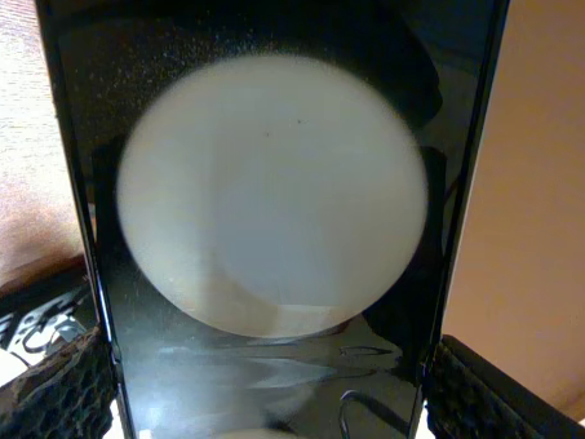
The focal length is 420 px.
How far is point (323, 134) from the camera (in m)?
0.072
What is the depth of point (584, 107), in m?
0.698
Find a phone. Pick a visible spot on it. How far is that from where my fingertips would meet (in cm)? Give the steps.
Where the fingertips would meet: at (274, 355), depth ≈ 9.5 cm
Phone: at (270, 97), depth ≈ 7.0 cm
Ahead = object depth - fingertip depth = 7.0 - 9.5 = -2.5 cm
Right of the fingertips ≈ 0.0 cm
Down from the fingertips ≈ -5.2 cm
Distance = √(ahead² + right² + down²) = √((-2.5)² + 0.0² + (-5.2)²) = 5.8 cm
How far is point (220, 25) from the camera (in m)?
0.066
